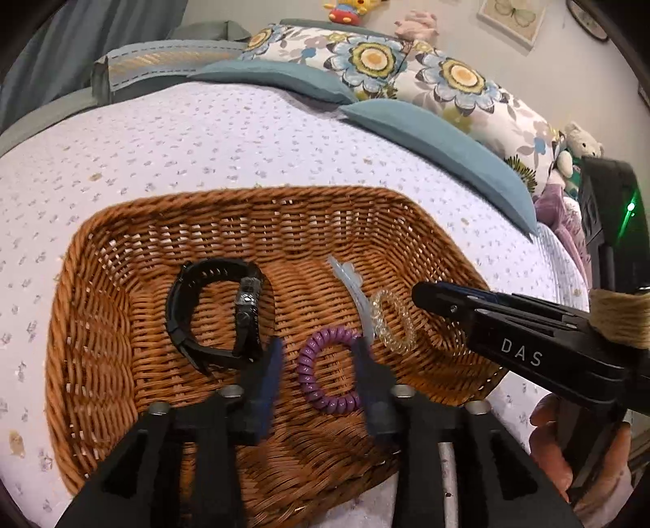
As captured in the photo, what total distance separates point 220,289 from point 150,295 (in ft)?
0.17

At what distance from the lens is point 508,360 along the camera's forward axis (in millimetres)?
73

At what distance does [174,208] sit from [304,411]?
15.4 centimetres

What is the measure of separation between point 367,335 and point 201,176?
26.8 cm

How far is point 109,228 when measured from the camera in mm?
122

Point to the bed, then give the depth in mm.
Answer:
(203, 134), 360 mm

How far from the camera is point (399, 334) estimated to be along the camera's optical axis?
6.94 inches

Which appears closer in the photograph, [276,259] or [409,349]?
[409,349]

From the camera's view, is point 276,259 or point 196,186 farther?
point 196,186

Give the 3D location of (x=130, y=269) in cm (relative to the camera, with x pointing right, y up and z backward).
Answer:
(-13.7, 0.6, -14.4)

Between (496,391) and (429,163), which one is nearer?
(496,391)

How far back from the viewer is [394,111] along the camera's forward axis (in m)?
0.56

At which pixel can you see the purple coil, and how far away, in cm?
[327, 368], 14.9 cm

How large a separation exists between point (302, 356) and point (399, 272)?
0.448 ft

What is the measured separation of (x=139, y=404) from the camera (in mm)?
103

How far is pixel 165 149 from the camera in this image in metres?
0.30

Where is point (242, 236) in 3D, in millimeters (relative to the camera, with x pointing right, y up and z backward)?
(-58, 31, -182)

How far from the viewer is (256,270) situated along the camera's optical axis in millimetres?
133

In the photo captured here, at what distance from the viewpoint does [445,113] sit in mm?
607
